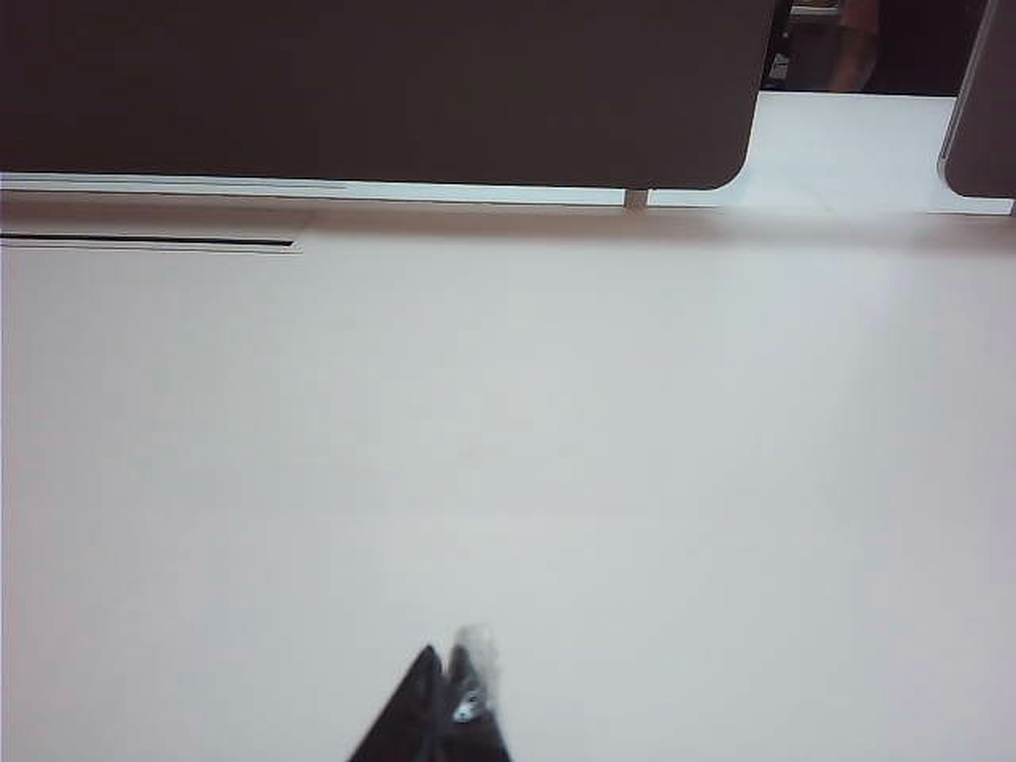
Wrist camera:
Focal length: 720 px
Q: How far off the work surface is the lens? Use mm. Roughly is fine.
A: 233 mm
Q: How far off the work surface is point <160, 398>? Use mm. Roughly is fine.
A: 0 mm
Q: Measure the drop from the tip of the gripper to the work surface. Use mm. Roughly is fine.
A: 151 mm
